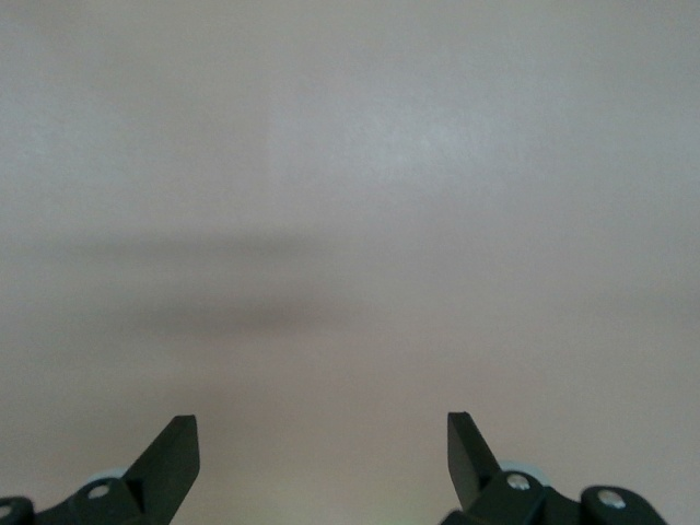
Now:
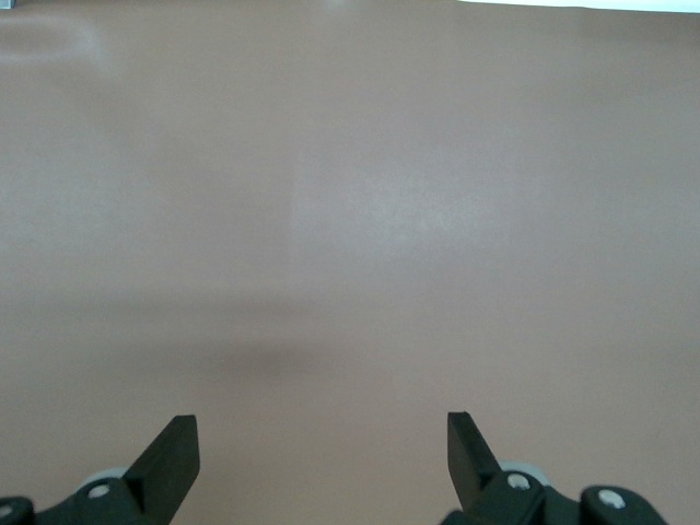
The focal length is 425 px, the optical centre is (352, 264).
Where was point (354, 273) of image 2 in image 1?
[345, 201]
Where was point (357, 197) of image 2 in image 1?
[345, 110]
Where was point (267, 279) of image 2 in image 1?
[244, 210]
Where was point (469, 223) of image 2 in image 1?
[478, 139]
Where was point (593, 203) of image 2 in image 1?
[625, 113]
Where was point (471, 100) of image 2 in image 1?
out of view
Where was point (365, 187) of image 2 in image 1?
[356, 97]
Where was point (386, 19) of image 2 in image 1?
out of view
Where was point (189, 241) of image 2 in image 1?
[151, 167]
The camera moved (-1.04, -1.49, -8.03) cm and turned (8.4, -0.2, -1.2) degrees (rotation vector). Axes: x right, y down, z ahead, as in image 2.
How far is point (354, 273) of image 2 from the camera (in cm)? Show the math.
Same point in image 1: (345, 201)
Lens distortion: small
Corrected for the turn = (345, 201) rotated by (-8.4, 0.2, 1.2) degrees = (347, 264)
Shift in y = 264 - 273 = -9 px, too small to triangulate
Depth by eye ≈ 64.7 cm
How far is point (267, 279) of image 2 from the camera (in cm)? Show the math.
Same point in image 1: (244, 210)
Lens distortion: small
Corrected for the turn = (244, 210) rotated by (-8.4, 0.2, 1.2) degrees = (247, 270)
Shift in x = 247 - 267 = -20 px
Pixels from centre = 247 - 352 = -105 px
Depth = (focal length × move right - pixels from centre × move ahead) / shift = (425 × (-1.04) - (-105) × (-8.03)) / (-20) = (-442 - 843.15) / (-20) = -1285.15 / (-20) = 64.3 cm
